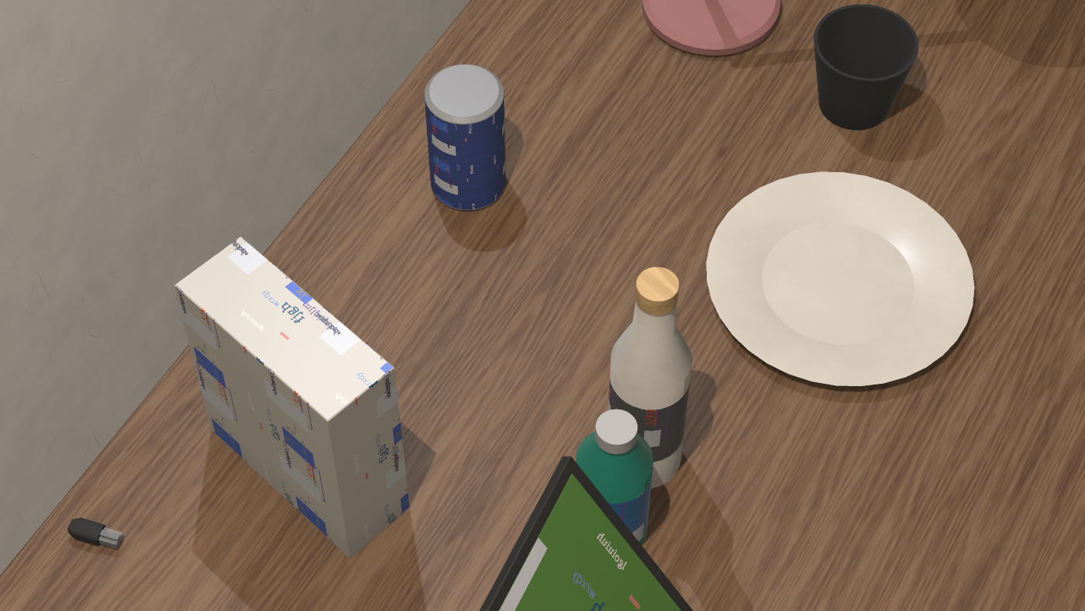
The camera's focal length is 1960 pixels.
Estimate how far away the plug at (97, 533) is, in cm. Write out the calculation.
Real size ~ 4.2 cm
Endpoints: (69, 525), (120, 541)
Size in pixels = sqrt((120 - 69)**2 + (541 - 525)**2) = 53 px
Distance from the camera = focal length * real size / size in pixels = 1960 * 4.2 / 53 = 155.3 cm
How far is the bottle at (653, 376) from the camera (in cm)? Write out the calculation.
Real size ~ 5.8 cm
Endpoints: (610, 372), (689, 381)
Size in pixels = sqrt((689 - 610)**2 + (381 - 372)**2) = 80 px
Distance from the camera = focal length * real size / size in pixels = 1960 * 5.8 / 80 = 142.1 cm
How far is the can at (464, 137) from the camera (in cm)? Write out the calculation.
Real size ~ 6.4 cm
Endpoints: (427, 138), (504, 136)
Size in pixels = sqrt((504 - 427)**2 + (138 - 136)**2) = 77 px
Distance from the camera = focal length * real size / size in pixels = 1960 * 6.4 / 77 = 162.9 cm
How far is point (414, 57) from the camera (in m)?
2.67
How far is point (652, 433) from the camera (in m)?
1.47
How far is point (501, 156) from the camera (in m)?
1.67
